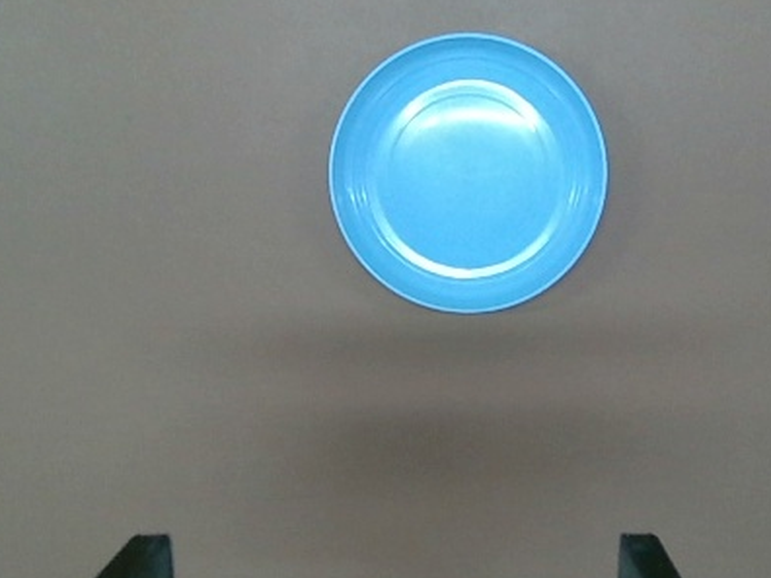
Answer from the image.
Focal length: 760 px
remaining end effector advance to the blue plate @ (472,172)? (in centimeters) 39.8 cm
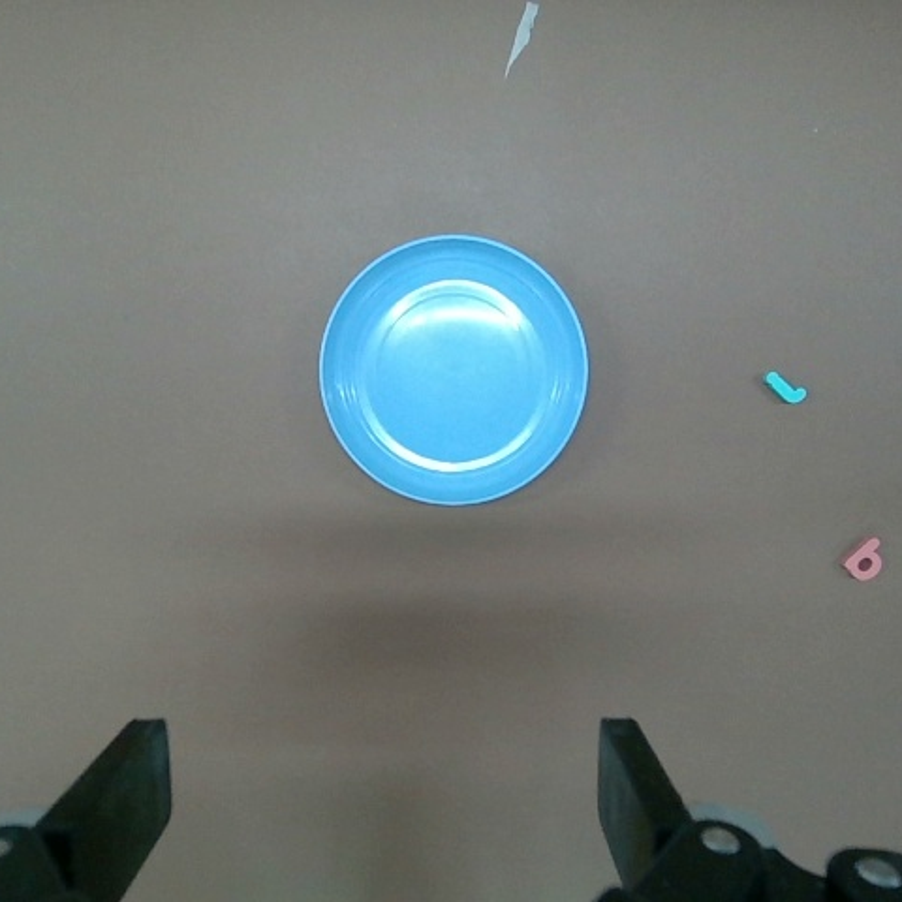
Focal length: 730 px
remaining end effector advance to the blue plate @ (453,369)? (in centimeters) 39.8 cm
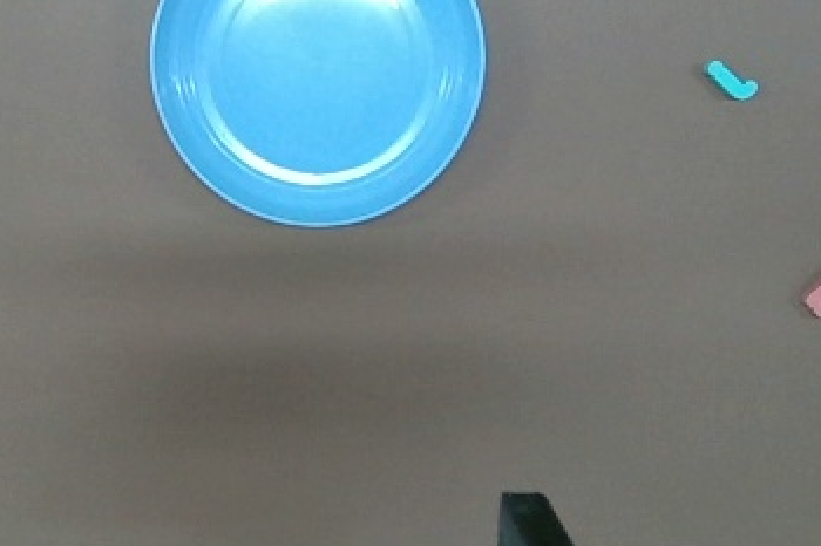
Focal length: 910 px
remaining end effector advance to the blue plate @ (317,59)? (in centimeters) 39.9 cm
